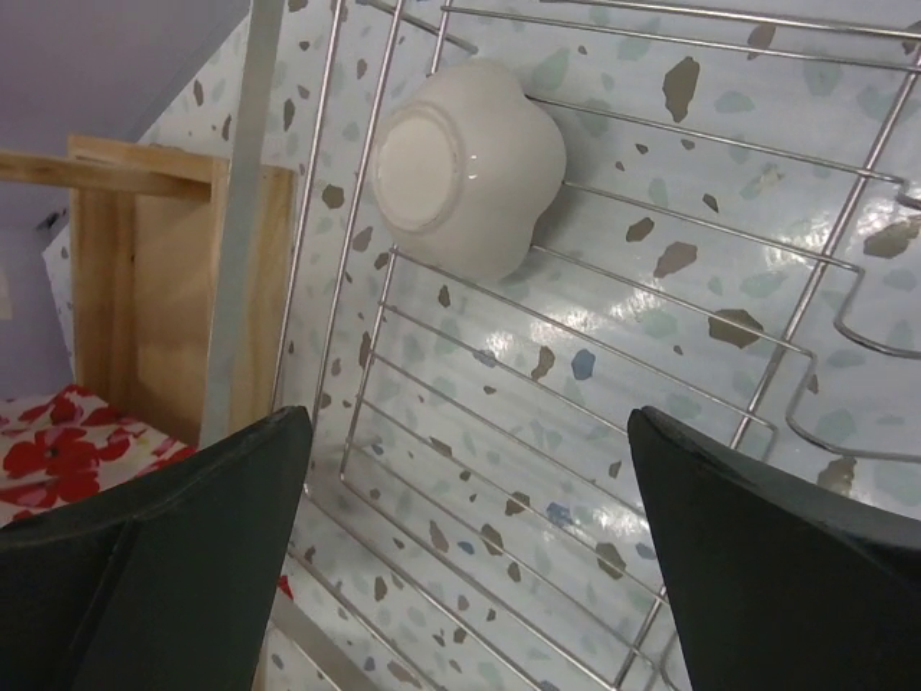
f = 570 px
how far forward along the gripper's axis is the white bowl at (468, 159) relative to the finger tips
about 4.8 in

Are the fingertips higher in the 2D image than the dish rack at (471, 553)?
yep

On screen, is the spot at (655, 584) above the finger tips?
nope

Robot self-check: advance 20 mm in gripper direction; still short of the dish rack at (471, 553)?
yep

